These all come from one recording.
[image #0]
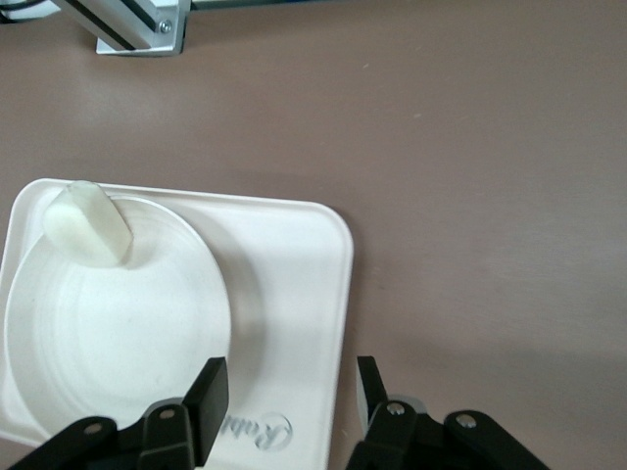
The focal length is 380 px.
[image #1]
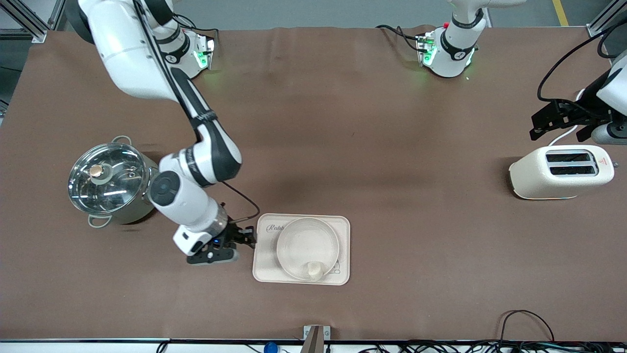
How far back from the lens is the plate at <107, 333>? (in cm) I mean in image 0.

roughly 31.6 cm

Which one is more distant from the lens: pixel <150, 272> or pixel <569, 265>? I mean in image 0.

pixel <150, 272>

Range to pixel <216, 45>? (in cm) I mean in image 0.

roughly 32.4 cm

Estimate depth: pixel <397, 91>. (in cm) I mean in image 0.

roughly 28.5 cm

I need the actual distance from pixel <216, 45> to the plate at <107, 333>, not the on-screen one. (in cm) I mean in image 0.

roughly 26.1 cm

